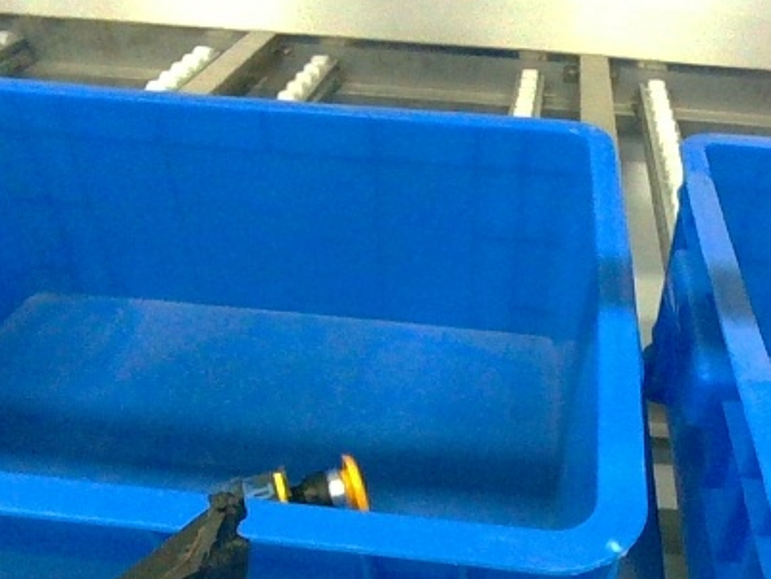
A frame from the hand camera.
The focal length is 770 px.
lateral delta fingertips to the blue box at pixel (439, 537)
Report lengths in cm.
That's 2.3 cm left.
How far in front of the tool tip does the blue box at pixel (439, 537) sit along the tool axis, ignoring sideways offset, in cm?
8.7 cm ahead.
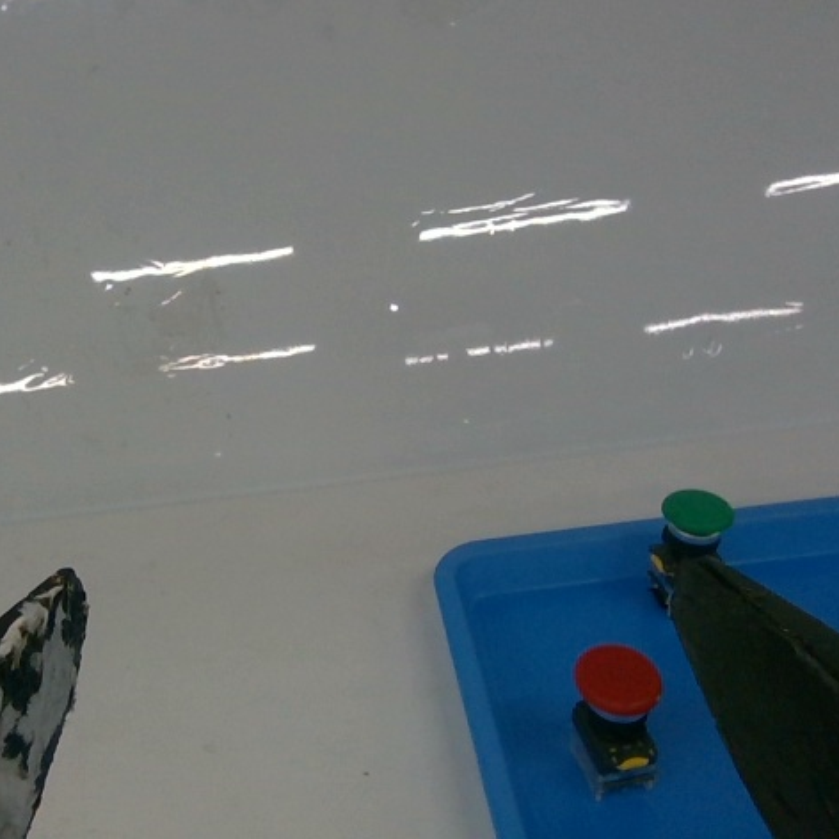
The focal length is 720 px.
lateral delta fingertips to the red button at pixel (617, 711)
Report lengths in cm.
That's 12.2 cm right.
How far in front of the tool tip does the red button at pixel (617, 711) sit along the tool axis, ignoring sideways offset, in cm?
13.3 cm ahead.
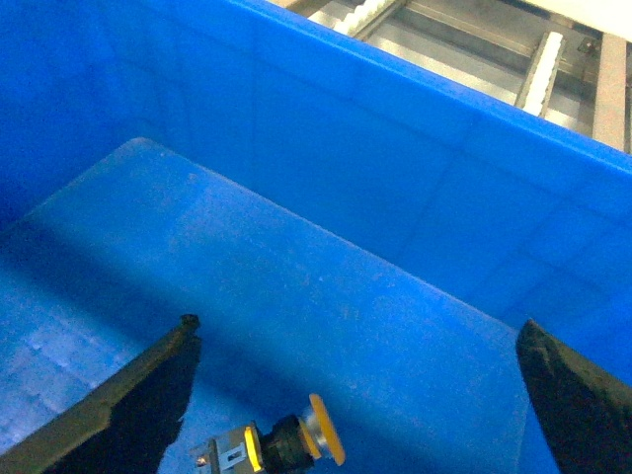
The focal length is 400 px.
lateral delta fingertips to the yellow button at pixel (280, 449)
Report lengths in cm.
That's 3.1 cm left.
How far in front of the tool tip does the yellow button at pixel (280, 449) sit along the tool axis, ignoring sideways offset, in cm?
4.9 cm ahead.
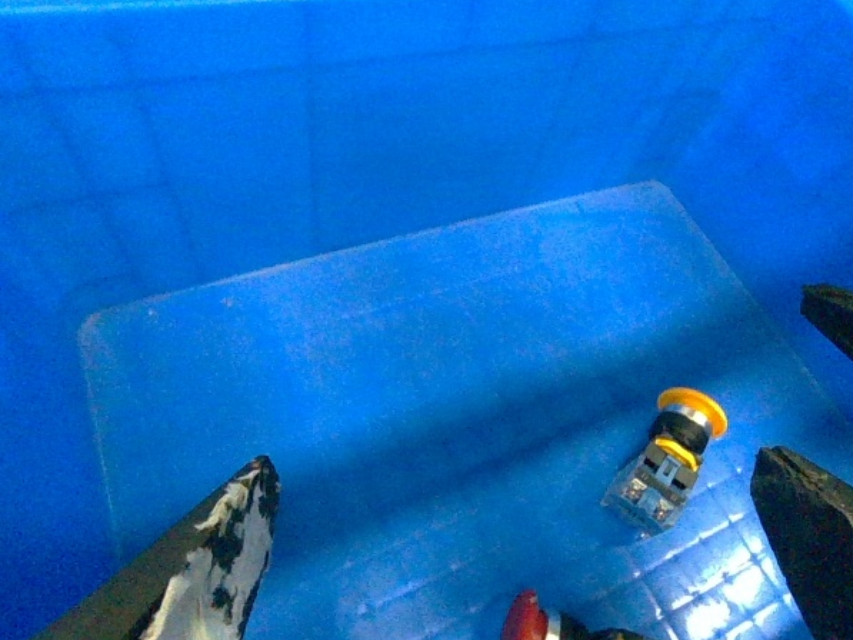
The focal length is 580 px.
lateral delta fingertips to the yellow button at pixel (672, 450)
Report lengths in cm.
That's 9.3 cm right.
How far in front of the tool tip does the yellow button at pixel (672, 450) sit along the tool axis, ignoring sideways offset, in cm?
14.8 cm ahead.
